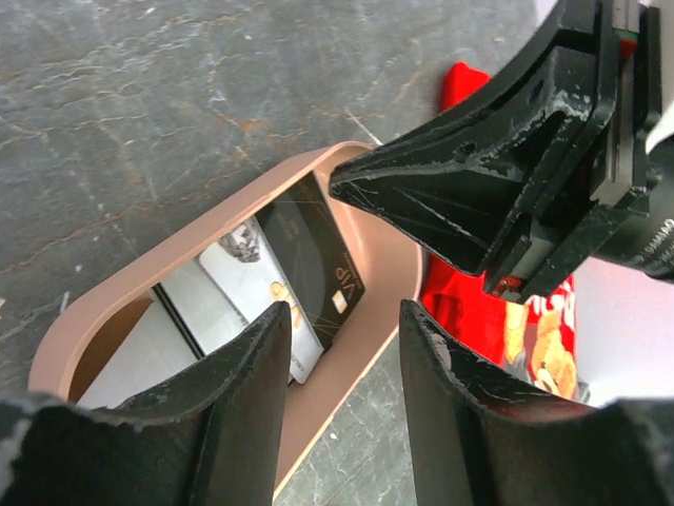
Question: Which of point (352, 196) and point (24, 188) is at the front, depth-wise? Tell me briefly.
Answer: Should be point (24, 188).

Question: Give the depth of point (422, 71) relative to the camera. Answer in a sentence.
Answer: The depth is 35.0 cm.

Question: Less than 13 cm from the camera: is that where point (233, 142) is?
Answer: Nope

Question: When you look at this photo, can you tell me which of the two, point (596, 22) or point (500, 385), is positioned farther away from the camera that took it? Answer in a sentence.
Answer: Point (596, 22) is further.

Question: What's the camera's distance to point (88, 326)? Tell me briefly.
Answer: 13.5 cm or so.

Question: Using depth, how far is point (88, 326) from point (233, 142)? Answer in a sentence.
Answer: I get 11.7 cm.

